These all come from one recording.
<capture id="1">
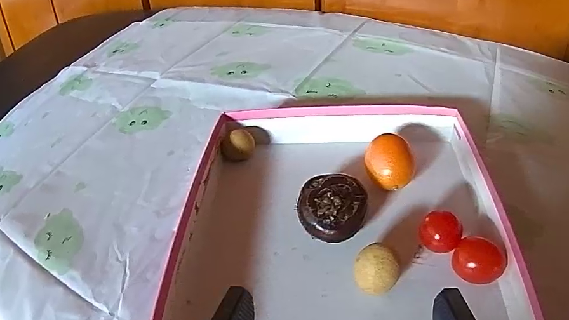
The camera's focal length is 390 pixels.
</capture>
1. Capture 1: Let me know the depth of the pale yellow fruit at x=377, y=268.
I'd estimate 0.197 meters.
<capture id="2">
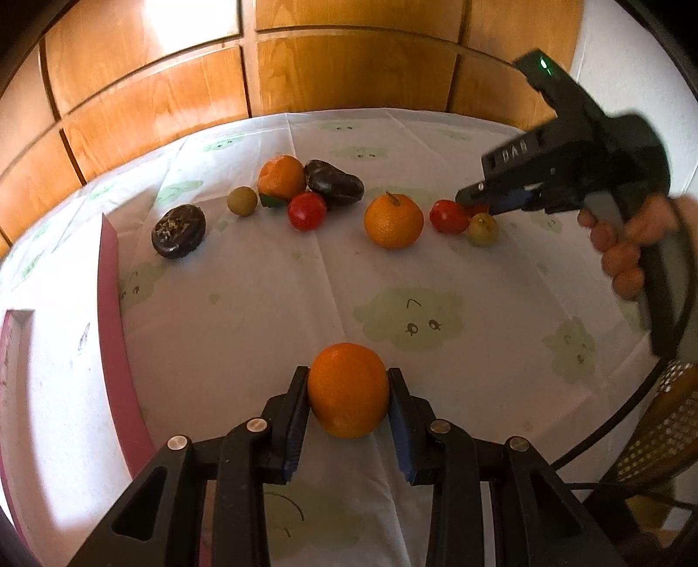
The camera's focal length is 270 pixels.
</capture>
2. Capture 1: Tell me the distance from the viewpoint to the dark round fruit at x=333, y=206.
The camera is 0.224 meters from the dark round fruit at x=333, y=206.
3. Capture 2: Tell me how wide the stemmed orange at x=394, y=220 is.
My estimate is 0.039 meters.
